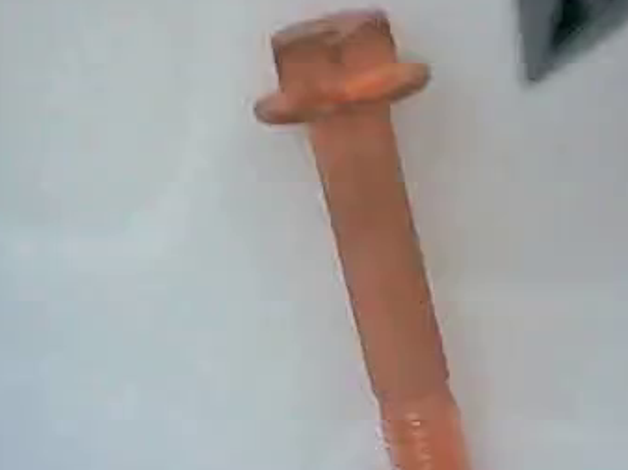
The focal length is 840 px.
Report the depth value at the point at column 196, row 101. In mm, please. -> 222
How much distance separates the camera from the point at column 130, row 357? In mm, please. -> 209
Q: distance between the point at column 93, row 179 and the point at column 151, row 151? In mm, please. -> 17
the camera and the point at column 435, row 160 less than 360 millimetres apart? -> Yes.
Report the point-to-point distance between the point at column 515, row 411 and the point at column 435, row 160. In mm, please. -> 68
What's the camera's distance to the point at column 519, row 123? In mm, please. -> 235
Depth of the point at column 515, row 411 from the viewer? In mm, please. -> 225
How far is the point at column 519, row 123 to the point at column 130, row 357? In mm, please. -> 120
